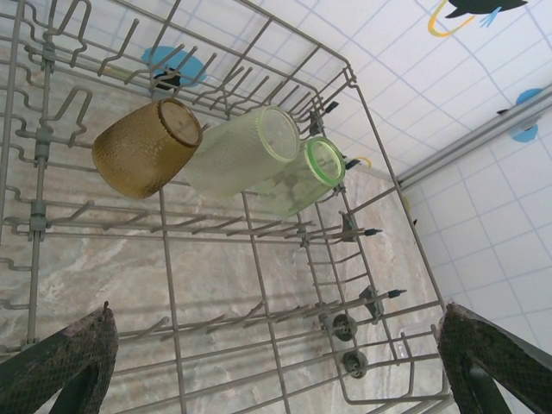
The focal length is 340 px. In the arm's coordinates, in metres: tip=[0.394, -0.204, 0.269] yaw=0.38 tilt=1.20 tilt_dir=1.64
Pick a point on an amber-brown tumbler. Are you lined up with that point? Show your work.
Amber-brown tumbler: at (148, 146)
Where the gripper would land if lowered vertically: (73, 400)
Error right in the image ≈ -0.021 m (as if seen from straight overhead; perspective puts the point's pixel right of the landing spot)
Error up in the image ≈ 0.176 m
Image right, in the arm's axes = (cos(yaw), sin(yaw)) = (cos(0.38), sin(0.38)) = (0.929, 0.371)
Image up, in the arm's axes = (-sin(yaw), cos(yaw)) = (-0.371, 0.929)
Move = error right × image right + error up × image up = -0.021 × (0.929, 0.371) + 0.176 × (-0.371, 0.929) = (-0.085, 0.156) m
Goal = tip + move = (0.394, -0.204) + (-0.085, 0.156) = (0.309, -0.048) m
Length of the move = √((-0.085)² + 0.156²) = 0.178 m
Lined up (within 0.02 m)? 0.178 ≥ 0.02, so no
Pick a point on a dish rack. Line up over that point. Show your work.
Dish rack: at (50, 43)
Where the gripper would land if lowered vertically: (73, 400)
Error right in the image ≈ -0.132 m
Error up in the image ≈ 0.319 m
Image right, in the arm's axes = (cos(yaw), sin(yaw)) = (cos(0.38), sin(0.38)) = (0.929, 0.371)
Image up, in the arm's axes = (-sin(yaw), cos(yaw)) = (-0.371, 0.929)
Move = error right × image right + error up × image up = -0.132 × (0.929, 0.371) + 0.319 × (-0.371, 0.929) = (-0.241, 0.247) m
Goal = tip + move = (0.394, -0.204) + (-0.241, 0.247) = (0.153, 0.043) m
Length of the move = √((-0.241)² + 0.247²) = 0.345 m
Already lined up (within 0.02 m)? 0.345 ≥ 0.02, so no
